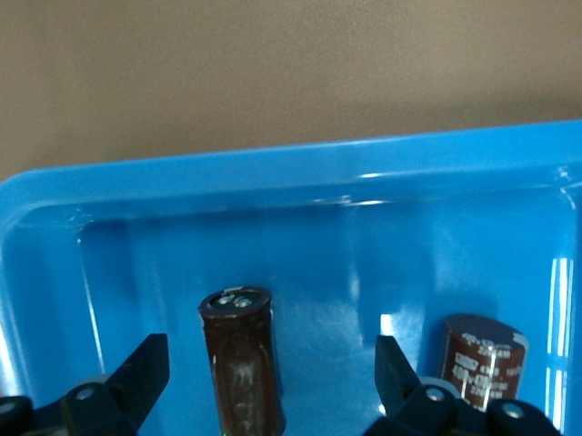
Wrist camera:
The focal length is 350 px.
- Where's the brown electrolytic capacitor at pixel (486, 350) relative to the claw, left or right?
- Right
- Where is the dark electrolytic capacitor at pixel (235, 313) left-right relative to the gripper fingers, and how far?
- Left: 1.2 cm
